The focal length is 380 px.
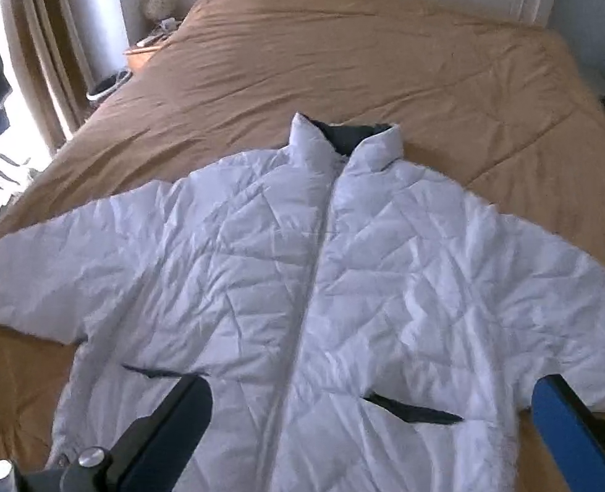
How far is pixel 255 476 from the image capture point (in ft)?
1.12

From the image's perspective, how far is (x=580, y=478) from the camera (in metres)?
0.06

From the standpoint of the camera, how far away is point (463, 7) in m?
1.26

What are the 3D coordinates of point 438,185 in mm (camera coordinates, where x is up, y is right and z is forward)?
(101, 218, 580)

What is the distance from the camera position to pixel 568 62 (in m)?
0.99

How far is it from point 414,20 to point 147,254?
1.22 meters

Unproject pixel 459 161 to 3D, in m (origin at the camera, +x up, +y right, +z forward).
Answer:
(0.162, 0.290, 0.655)

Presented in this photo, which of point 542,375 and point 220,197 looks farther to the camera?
point 220,197

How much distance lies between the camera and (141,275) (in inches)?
20.46

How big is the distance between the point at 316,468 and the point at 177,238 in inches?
15.07

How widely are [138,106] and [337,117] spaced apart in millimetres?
547

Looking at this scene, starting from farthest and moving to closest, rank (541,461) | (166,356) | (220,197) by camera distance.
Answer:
(220,197) > (166,356) > (541,461)

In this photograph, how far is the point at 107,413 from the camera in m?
0.39

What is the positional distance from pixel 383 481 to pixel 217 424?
0.620 feet

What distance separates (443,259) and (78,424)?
1.744 feet

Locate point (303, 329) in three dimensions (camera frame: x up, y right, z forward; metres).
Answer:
(-0.104, -0.001, 0.465)

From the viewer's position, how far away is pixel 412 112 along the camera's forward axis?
0.78 meters

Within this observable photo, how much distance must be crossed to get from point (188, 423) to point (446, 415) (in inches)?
14.39

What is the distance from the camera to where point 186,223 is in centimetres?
58.3

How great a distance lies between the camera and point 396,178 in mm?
595

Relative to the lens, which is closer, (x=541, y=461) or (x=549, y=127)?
(x=541, y=461)

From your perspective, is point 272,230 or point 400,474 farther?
point 272,230

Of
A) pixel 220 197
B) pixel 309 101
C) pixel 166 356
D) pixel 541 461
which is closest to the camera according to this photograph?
pixel 541 461
